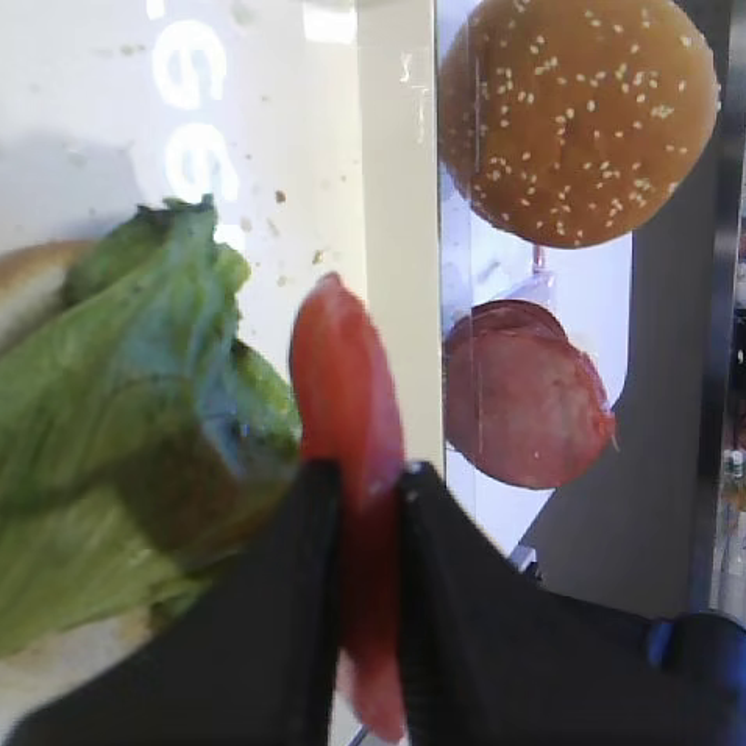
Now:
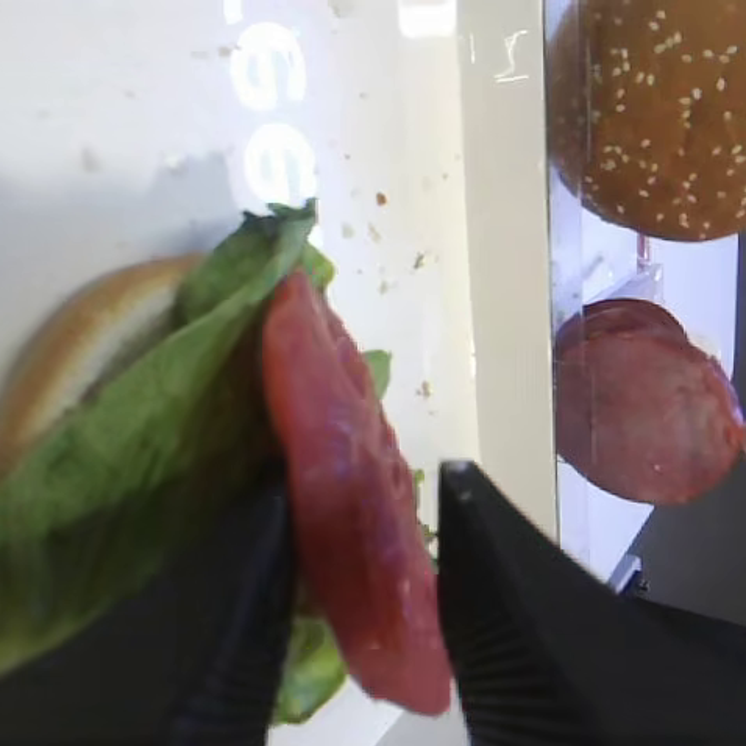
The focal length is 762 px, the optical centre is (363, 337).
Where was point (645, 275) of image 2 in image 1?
[539, 281]
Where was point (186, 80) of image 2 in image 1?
[88, 76]
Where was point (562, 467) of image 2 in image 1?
[451, 455]
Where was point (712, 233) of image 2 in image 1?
[585, 240]
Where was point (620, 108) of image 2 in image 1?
[504, 123]
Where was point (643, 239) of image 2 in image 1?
[538, 247]
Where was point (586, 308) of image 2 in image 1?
[475, 307]
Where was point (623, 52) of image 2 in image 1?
[507, 72]
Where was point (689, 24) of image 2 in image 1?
[564, 49]
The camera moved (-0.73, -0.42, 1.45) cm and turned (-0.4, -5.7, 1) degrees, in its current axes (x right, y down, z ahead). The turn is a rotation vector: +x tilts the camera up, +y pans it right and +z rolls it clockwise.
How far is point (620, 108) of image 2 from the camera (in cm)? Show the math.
Match in image 1: (504, 123)
Lens distortion: small
With the camera's turn undone = (504, 123) rotated by (0.4, 5.7, -1) degrees = (581, 109)
Shift in x = 581 - 620 = -39 px
Pixels from centre = 581 - 363 = 218 px
Depth = (focal length * move right - pixels from centre * move ahead) / shift = (762 * (-0.73) - 218 * 1.45) / (-39) = (-556.26 - 316.1) / (-39) = -872.36 / (-39) = 22.4 cm
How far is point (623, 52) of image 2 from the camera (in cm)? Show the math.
Match in image 1: (507, 72)
Lens distortion: small
With the camera's turn undone = (507, 72) rotated by (0.4, 5.7, -1) degrees = (583, 56)
Shift in x = 583 - 623 = -40 px
Pixels from centre = 583 - 363 = 220 px
Depth = (focal length * move right - pixels from centre * move ahead) / shift = (762 * (-0.73) - 220 * 1.45) / (-40) = (-556.26 - 319) / (-40) = -875.26 / (-40) = 21.9 cm
